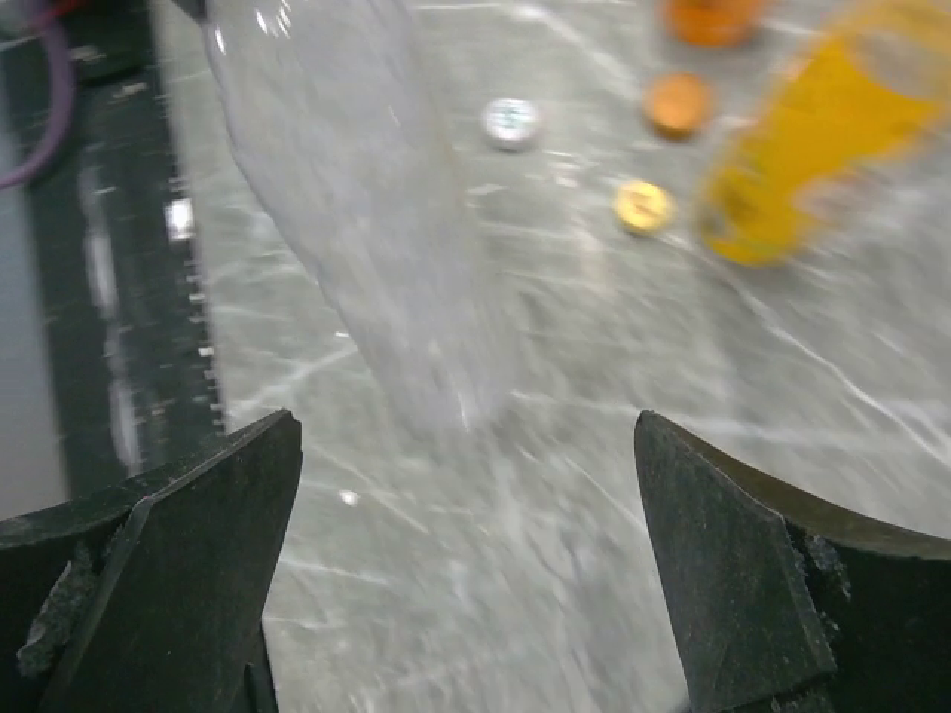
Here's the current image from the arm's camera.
If crop_x is updated from the yellow bottle @ (867, 92)'s center x to the small round yellow screw cap @ (642, 204)'s center x, does the crop move toward the right or left? Return JSON.
=> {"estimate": "left"}
Which direction, right or left, in the image should the yellow bottle @ (867, 92) be carried to place it onto the small round yellow screw cap @ (642, 204)? Return JSON.
=> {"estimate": "left"}
A laser rangefinder at the camera fires one pulse that strikes both the small round yellow screw cap @ (642, 204) and the yellow bottle @ (867, 92). Does the reflection off the small round yellow screw cap @ (642, 204) come back earlier? Return JSON.
=> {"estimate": "no"}
Suppose someone insists the small round yellow screw cap @ (642, 204) is not closer to the camera than the yellow bottle @ (867, 92). Are they right or wrong? Return JSON.
=> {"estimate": "right"}
